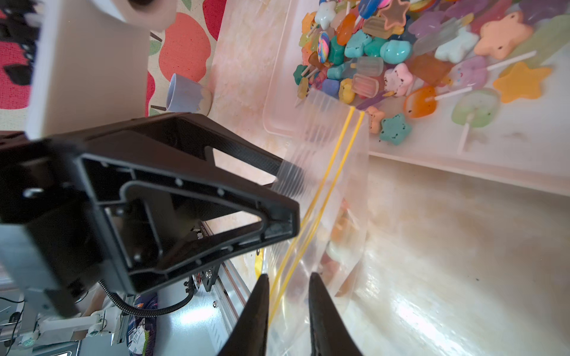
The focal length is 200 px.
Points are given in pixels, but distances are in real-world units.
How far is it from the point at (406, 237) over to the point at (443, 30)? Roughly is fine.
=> 14 cm
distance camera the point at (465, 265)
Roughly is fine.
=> 13 cm
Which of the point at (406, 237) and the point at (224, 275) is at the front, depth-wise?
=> the point at (406, 237)
